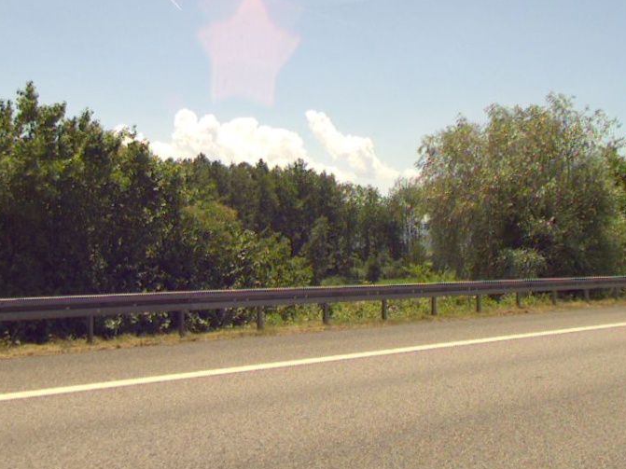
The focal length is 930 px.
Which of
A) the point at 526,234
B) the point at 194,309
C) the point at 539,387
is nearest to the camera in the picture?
the point at 539,387

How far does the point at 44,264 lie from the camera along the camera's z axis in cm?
1677

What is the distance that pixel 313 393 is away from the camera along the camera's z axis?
935 centimetres

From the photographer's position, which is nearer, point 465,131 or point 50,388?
point 50,388

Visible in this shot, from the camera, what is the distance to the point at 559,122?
110 ft

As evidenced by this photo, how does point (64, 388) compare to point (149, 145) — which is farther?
point (149, 145)

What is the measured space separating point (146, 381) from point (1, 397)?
5.84ft

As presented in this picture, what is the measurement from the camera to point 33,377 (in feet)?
33.2

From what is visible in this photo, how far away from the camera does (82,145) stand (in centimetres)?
1694

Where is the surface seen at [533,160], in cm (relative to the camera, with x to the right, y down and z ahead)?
(753, -247, 3428)

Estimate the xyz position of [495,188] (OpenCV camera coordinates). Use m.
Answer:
(5.91, -1.46, 32.14)

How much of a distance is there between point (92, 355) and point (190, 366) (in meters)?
1.73

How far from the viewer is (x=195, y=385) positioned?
32.1ft

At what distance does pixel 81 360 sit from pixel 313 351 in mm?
3348

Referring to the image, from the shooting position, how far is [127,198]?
17.9m

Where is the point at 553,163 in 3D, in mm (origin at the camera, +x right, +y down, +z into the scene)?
(8128, -2348, 33871)

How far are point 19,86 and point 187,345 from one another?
613 centimetres

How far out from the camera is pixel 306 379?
10475 mm

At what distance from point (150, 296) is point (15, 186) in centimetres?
343

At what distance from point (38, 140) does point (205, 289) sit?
3.95m

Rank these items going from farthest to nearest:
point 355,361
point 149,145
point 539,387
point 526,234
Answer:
point 526,234
point 149,145
point 355,361
point 539,387

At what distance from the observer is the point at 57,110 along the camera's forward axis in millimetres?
16569

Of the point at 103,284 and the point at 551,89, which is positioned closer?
the point at 103,284
